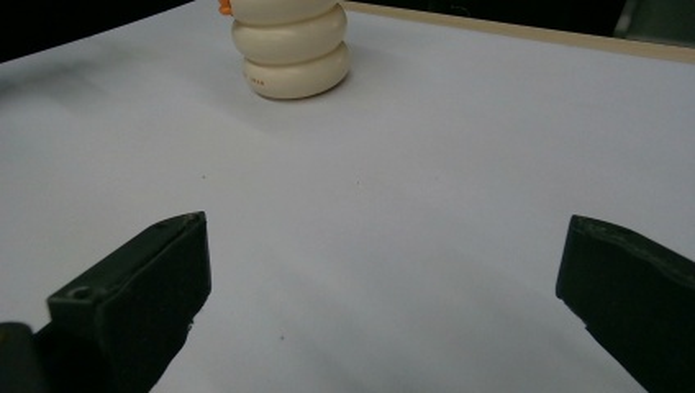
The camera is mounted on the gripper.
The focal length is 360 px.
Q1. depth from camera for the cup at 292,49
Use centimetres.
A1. roughly 29.1 cm

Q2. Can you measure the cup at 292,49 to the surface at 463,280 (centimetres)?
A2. roughly 22.3 cm

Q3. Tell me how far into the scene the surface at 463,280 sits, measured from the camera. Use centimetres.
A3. roughly 17.7 cm

